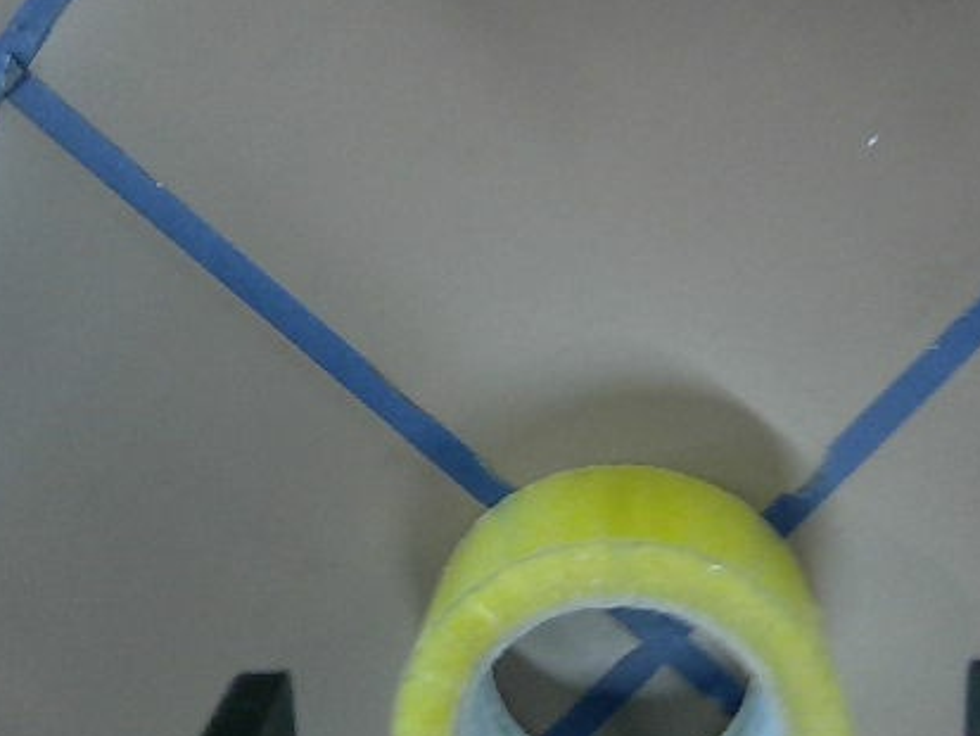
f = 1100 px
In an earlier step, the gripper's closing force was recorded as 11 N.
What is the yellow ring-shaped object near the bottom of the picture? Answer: It is a roll of packing tape.
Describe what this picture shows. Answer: A yellow roll of tape sits on a grayish-brown surface marked with crossing strips of blue tape, with dark gripper tips at the bottom edge.
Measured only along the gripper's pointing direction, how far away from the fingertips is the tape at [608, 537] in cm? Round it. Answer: around 10 centimeters
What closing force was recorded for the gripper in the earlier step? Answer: The recorded closing force was 11 N.
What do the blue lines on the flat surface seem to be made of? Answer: They seem to be made of strips of adhesive tape.
